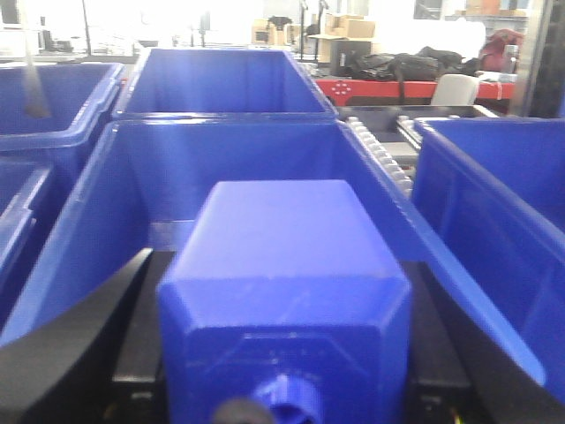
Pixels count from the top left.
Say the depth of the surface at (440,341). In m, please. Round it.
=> about 0.08 meters
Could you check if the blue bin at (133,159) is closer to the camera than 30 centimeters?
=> no
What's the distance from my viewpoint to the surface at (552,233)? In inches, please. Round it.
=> about 16 inches
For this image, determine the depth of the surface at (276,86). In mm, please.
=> about 1086 millimeters
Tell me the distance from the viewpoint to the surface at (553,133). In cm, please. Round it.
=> about 75 centimeters
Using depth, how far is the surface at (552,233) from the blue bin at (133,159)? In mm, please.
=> about 523 millimeters
